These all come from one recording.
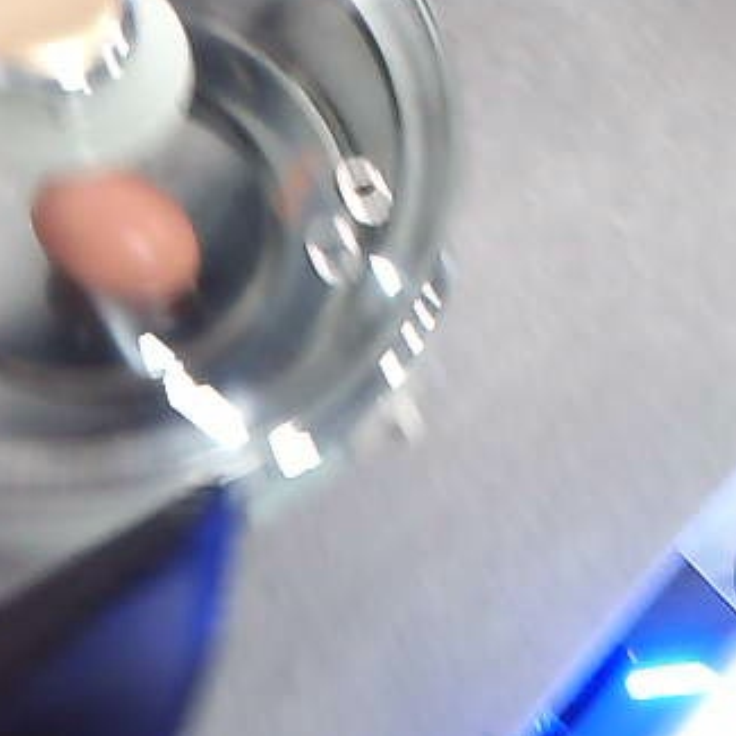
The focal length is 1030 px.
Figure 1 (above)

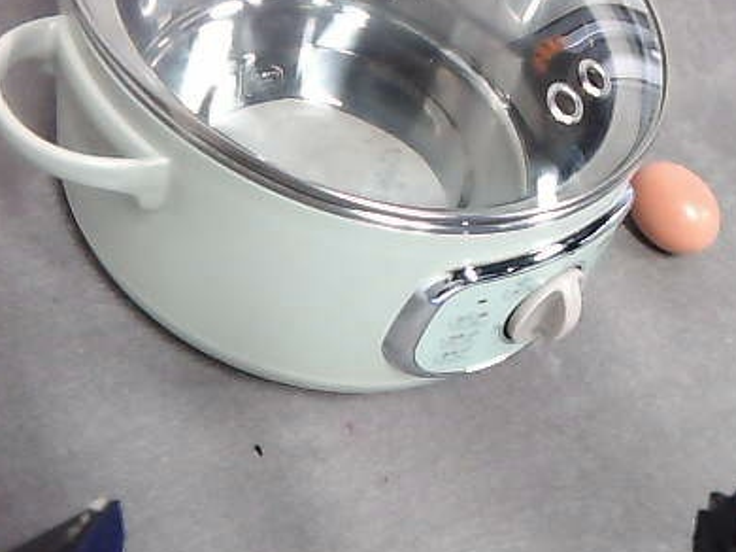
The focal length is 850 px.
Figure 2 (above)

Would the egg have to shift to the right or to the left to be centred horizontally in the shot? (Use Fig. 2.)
left

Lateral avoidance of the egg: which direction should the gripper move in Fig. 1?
right

